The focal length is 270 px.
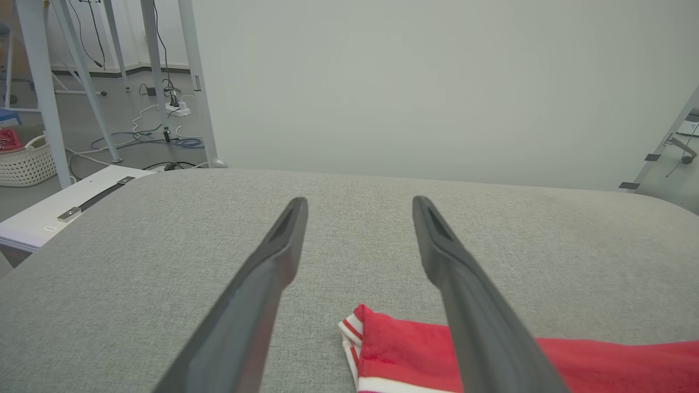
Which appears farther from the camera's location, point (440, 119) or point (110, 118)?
point (110, 118)

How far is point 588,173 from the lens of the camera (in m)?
0.723

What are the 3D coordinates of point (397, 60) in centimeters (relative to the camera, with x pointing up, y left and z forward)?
(27.6, -10.6, 57.5)

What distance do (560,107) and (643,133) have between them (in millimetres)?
270

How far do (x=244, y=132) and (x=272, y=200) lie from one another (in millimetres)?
372

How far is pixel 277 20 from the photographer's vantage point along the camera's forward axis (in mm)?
538

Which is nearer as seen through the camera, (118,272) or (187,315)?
(187,315)

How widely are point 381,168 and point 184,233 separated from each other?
1.682 feet

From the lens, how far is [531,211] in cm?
40.4

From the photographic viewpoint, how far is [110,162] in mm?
1146

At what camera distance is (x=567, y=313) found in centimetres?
25.1

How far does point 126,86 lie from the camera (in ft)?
7.024

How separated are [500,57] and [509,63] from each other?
0.027 metres

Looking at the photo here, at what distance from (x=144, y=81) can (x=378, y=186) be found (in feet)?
9.362

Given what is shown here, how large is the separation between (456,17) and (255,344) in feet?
2.123

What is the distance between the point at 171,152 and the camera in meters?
1.288

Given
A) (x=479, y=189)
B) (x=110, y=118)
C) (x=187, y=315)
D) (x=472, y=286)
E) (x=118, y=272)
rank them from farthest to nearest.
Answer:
(x=110, y=118), (x=479, y=189), (x=118, y=272), (x=187, y=315), (x=472, y=286)

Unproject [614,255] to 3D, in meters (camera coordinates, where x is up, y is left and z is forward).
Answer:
(-0.088, -0.344, 0.330)

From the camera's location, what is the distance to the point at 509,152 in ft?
2.263

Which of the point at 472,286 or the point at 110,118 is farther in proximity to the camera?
the point at 110,118

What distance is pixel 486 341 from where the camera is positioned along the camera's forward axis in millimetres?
56

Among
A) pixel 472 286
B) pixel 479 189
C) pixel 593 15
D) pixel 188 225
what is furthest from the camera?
pixel 593 15

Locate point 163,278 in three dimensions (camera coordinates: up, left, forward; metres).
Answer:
(-0.089, 0.180, 0.253)
